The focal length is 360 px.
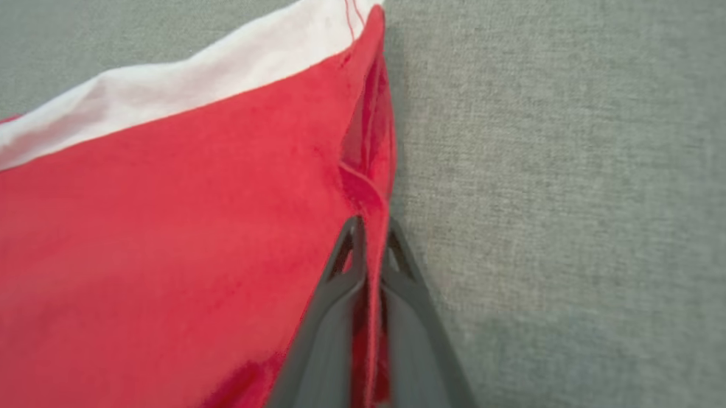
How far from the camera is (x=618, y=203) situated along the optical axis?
0.337ft

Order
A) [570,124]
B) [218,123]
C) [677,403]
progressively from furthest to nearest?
1. [218,123]
2. [570,124]
3. [677,403]

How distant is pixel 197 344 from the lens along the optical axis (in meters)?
0.105

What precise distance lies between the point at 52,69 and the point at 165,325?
20.0 centimetres

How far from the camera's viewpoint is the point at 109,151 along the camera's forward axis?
146 millimetres

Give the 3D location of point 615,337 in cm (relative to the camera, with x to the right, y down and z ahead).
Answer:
(6.4, 3.4, 9.2)

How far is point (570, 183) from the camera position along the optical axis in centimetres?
10.8

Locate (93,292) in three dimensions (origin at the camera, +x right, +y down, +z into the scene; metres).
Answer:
(-0.091, 0.030, 0.119)

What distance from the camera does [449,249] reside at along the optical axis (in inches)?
4.30

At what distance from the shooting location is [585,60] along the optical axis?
0.121 metres

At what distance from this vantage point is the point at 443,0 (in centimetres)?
14.7

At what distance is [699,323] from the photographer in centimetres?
8.8

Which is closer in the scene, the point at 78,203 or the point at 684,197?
the point at 684,197

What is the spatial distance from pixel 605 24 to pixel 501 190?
0.074 m

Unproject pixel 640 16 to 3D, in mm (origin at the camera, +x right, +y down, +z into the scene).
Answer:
(97, -65, 123)

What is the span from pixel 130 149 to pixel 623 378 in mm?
180

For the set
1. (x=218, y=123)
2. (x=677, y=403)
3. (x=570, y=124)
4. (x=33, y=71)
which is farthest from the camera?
(x=33, y=71)

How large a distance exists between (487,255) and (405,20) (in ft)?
0.335

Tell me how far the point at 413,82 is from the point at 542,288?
0.082 m

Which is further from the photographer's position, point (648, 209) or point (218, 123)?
point (218, 123)

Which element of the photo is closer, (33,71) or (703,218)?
(703,218)

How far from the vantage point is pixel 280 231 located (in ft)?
0.370
